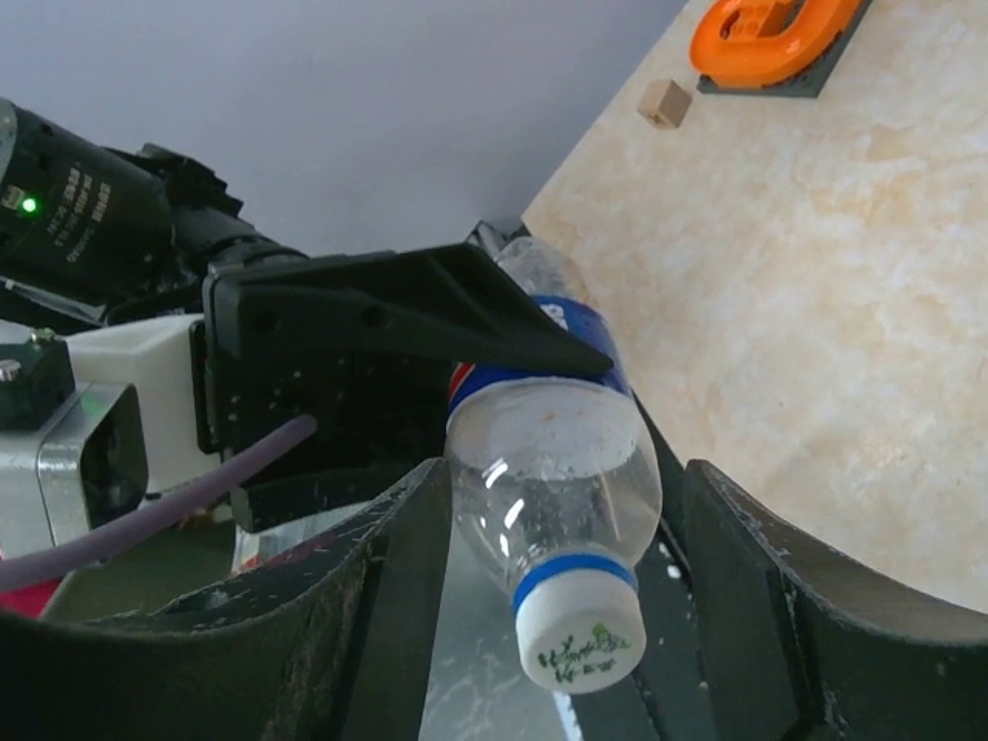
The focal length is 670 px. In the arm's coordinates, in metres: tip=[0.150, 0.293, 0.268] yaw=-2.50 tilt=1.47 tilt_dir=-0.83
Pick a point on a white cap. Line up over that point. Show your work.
White cap: pixel (579, 625)
Spot straight below the gripper: (943, 633)
Error right in the picture: about -0.014 m
Error up in the picture: about -0.030 m
Picture right, in the arm's axes = (cos(yaw), sin(yaw)) = (cos(-2.50), sin(-2.50)) = (-0.801, -0.598)
Picture up, in the arm's axes = (-sin(yaw), cos(yaw)) = (0.598, -0.801)
Move = error right * picture right + error up * picture up = -0.014 * (-0.801, -0.598) + (-0.030) * (0.598, -0.801) = (-0.007, 0.032) m
Target = tip + move = (0.150, 0.293) + (-0.007, 0.032) = (0.143, 0.325) m
Distance to move = sqrt((-0.007)^2 + 0.032^2) = 0.033 m
Lined up before the move (within 0.02 m)? 0.033 >= 0.02, so no
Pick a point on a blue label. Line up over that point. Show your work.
Blue label: pixel (575, 315)
Spot straight below the gripper: (943, 633)
Error right in the picture: about -0.046 m
Error up in the picture: about 0.093 m
Picture right, in the arm's axes = (cos(yaw), sin(yaw)) = (cos(-2.50), sin(-2.50)) = (-0.801, -0.598)
Picture up, in the arm's axes = (-sin(yaw), cos(yaw)) = (0.598, -0.801)
Move = error right * picture right + error up * picture up = -0.046 * (-0.801, -0.598) + 0.093 * (0.598, -0.801) = (0.092, -0.047) m
Target = tip + move = (0.150, 0.293) + (0.092, -0.047) = (0.242, 0.246) m
Distance to move = sqrt(0.092^2 + (-0.047)^2) = 0.103 m
Lined up before the move (within 0.02 m)? 0.103 >= 0.02, so no
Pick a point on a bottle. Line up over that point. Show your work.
Bottle: pixel (547, 436)
Spot straight below the gripper: (943, 633)
Error right in the picture: about -0.036 m
Error up in the picture: about 0.031 m
Picture right, in the arm's axes = (cos(yaw), sin(yaw)) = (cos(-2.50), sin(-2.50)) = (-0.801, -0.598)
Picture up, in the arm's axes = (-sin(yaw), cos(yaw)) = (0.598, -0.801)
Move = error right * picture right + error up * picture up = -0.036 * (-0.801, -0.598) + 0.031 * (0.598, -0.801) = (0.047, -0.003) m
Target = tip + move = (0.150, 0.293) + (0.047, -0.003) = (0.197, 0.290) m
Distance to move = sqrt(0.047^2 + (-0.003)^2) = 0.047 m
Lined up before the move (within 0.02 m)? 0.047 >= 0.02, so no
